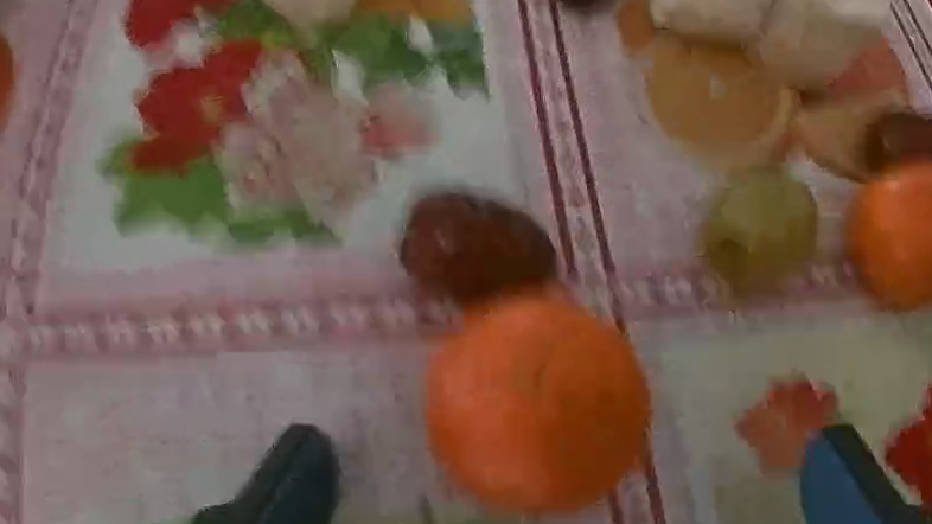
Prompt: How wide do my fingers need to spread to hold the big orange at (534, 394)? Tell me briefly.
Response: Edge to edge, the big orange at (534, 394) spans 3.4 cm.

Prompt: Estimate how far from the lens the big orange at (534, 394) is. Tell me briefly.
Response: From the viewpoint of this photo, the big orange at (534, 394) is 10.1 cm away.

